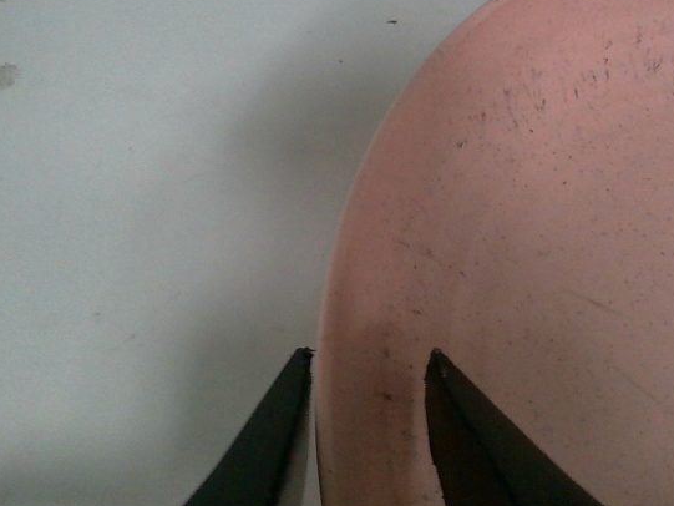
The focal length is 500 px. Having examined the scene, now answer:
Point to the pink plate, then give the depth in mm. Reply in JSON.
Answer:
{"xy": [538, 254], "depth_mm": 118}

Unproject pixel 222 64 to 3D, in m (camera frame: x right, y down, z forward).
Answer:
(-0.032, -0.053, 0.137)

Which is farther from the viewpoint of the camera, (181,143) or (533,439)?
(181,143)

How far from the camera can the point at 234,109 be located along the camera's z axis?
0.438 ft

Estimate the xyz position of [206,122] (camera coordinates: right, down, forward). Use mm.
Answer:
(-35, -35, 131)

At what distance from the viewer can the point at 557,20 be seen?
0.12 meters

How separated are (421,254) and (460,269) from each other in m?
0.01

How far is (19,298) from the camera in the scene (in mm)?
113

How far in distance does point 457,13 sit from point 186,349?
0.405 feet

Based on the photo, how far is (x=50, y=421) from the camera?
0.10m

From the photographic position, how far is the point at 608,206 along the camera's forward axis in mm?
125

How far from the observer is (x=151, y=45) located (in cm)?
13.7

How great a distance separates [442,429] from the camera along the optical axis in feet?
0.31

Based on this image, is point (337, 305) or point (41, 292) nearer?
point (337, 305)

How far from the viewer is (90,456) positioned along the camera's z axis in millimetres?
104

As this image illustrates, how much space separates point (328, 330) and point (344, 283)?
1.0 cm

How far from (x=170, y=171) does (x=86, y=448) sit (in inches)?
2.66
